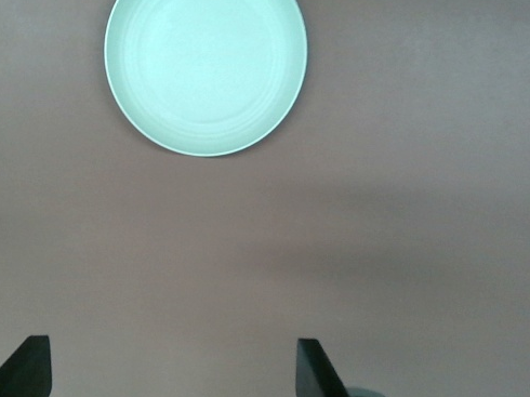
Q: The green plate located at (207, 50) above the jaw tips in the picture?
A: Yes.
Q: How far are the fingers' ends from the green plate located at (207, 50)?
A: Close to 39.6 cm.
